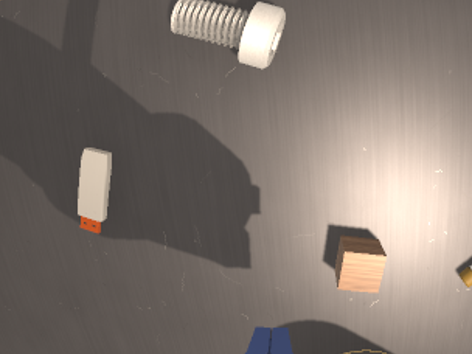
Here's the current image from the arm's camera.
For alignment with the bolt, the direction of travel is left.
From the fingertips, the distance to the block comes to 6.2 centimetres.
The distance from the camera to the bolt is 14.7 centimetres.
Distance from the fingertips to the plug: 13.5 centimetres.
